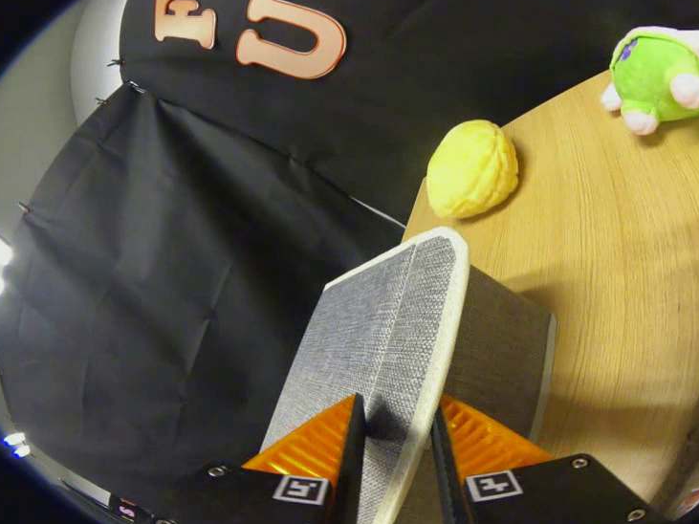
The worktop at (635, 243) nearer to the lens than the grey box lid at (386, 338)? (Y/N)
N
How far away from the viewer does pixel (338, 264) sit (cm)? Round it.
101 cm or so.
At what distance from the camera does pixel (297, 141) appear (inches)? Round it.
Estimated at 37 in.
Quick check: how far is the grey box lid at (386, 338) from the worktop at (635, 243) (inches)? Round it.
Just about 10 in.
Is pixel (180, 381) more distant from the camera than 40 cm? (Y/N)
Y
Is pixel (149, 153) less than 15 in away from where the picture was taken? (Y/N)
N
